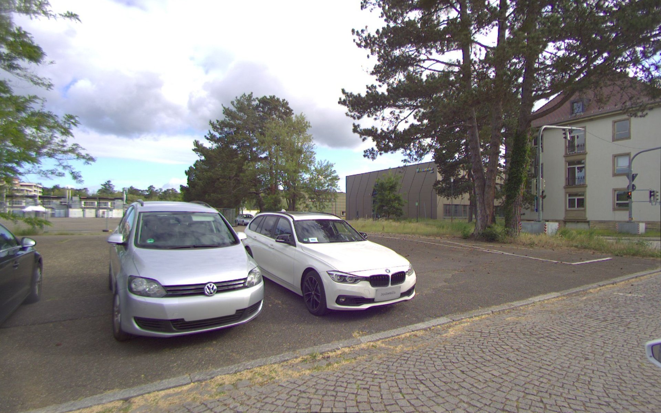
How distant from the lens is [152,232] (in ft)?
18.1

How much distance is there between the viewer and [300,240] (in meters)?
5.68

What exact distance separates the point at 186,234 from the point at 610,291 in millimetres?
8186

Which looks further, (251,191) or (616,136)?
(251,191)

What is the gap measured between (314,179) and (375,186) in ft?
28.9

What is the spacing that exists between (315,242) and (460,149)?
131 feet

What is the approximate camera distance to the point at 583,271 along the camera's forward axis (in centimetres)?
887

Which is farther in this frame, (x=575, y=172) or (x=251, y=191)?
(x=251, y=191)

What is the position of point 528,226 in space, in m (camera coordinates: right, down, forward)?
(11.06, 0.93, 19.13)

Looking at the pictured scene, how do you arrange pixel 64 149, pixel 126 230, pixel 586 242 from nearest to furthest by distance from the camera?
pixel 126 230 → pixel 64 149 → pixel 586 242

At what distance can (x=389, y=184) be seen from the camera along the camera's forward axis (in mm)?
47447

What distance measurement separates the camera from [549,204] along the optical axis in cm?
4076

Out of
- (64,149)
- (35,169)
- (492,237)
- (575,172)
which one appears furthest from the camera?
(575,172)

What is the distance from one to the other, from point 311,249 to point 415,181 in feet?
186

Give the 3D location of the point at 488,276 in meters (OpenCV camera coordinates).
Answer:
(3.58, 1.49, 7.81)

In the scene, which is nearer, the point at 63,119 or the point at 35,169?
the point at 63,119

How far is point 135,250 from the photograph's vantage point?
4101mm

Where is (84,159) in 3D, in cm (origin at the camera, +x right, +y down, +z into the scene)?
(-973, -186, 1325)

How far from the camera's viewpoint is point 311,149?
4385cm

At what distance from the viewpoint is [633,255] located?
37.3 ft

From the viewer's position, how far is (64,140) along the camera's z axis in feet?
41.9

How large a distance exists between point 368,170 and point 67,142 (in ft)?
202

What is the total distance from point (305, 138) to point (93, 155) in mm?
33253
